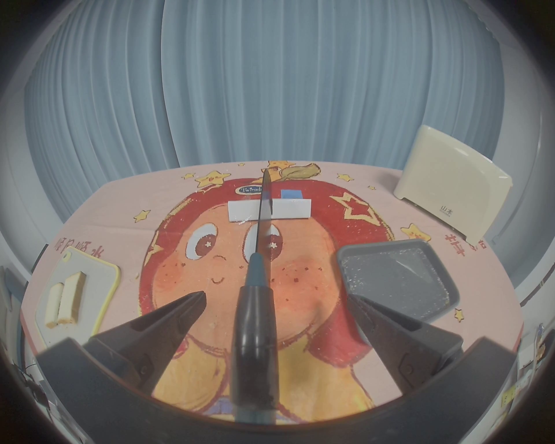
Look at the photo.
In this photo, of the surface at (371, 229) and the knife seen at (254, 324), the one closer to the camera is the knife seen at (254, 324).
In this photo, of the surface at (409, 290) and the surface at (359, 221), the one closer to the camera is the surface at (409, 290).
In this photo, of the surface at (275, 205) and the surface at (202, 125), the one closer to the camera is the surface at (275, 205).
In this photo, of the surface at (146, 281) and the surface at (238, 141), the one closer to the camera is the surface at (146, 281).
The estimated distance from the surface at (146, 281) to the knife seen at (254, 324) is 160mm.
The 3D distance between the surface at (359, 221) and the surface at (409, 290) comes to 120mm.
